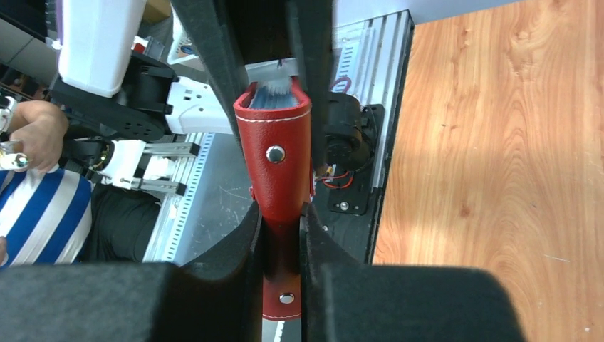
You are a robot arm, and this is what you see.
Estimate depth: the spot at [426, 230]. 16.9 inches
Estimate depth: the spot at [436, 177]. 17.6 inches
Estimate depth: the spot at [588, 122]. 14.6 inches
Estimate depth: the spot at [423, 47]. 21.3 inches
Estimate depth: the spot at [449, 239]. 16.1 inches
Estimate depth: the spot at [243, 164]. 27.1 inches
